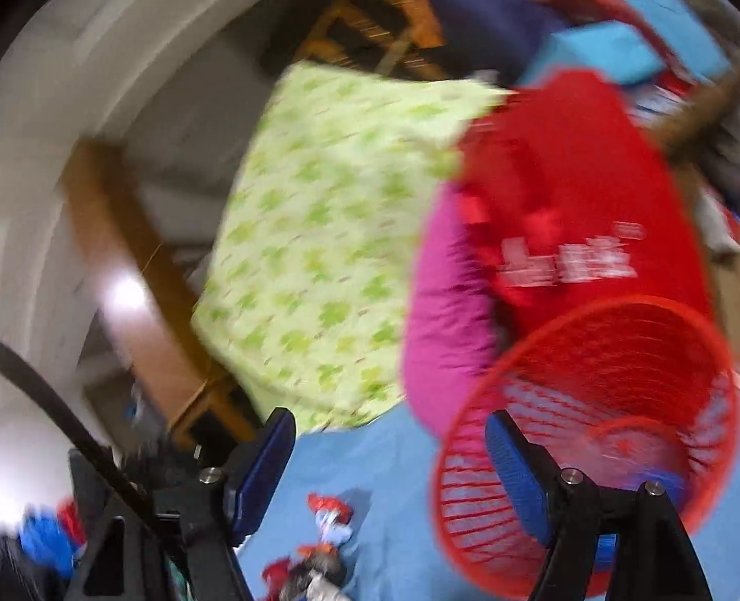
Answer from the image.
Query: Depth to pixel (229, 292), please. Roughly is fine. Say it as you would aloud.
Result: One hundred twenty-nine centimetres
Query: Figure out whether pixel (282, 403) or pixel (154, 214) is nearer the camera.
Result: Pixel (282, 403)
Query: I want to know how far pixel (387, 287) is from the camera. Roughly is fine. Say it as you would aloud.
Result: One hundred twelve centimetres
